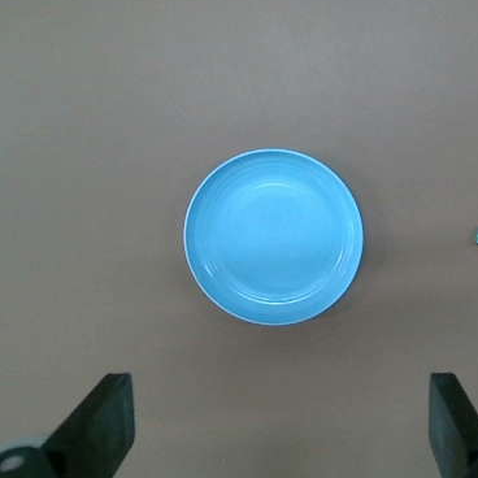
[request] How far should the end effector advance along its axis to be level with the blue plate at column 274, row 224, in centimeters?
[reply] about 40.9 centimeters
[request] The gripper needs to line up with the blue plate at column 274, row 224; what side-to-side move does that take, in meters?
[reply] left: 0.036 meters
